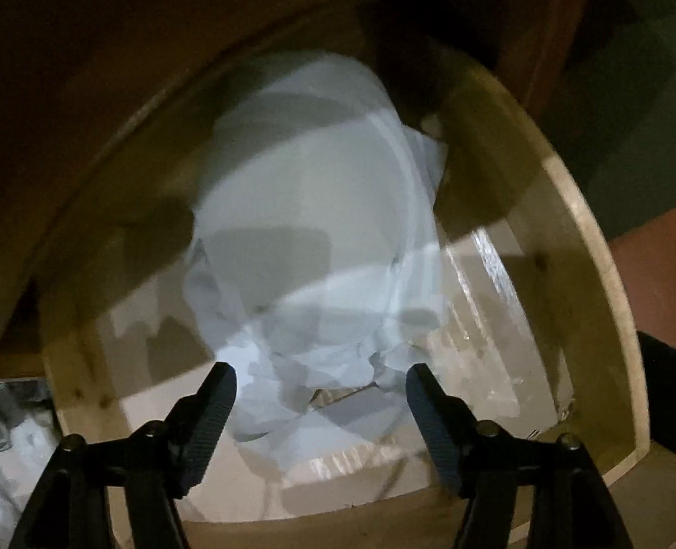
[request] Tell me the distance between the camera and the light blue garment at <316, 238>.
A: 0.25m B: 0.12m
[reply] B: 0.12m
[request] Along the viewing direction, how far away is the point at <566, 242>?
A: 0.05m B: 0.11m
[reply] B: 0.11m
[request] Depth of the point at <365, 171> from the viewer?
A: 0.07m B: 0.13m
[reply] B: 0.13m
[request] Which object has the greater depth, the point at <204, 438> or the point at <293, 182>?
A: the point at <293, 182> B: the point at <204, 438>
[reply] A: the point at <293, 182>
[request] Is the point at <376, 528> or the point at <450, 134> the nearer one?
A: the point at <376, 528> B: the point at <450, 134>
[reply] A: the point at <376, 528>
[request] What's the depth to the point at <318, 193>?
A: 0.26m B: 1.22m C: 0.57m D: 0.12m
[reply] D: 0.12m
